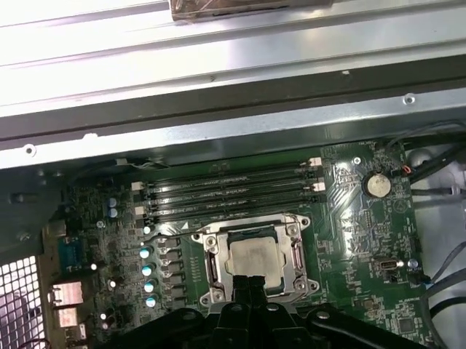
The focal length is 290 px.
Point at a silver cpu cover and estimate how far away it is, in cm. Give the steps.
Position in the image: (263, 245)
Edge pixels: (206, 267), (304, 255)
Size in the image = √((304 - 206)² + (267 - 255)²) = 99 px
Actual size ≈ 8.3 cm
Distance = focal length × actual size / size in the image = 290 × 8.3 / 99 = 24.3 cm
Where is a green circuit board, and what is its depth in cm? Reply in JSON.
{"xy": [358, 230], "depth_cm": 24.8}
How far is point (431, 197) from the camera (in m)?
0.263
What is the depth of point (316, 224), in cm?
24.9
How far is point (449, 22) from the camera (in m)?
0.275
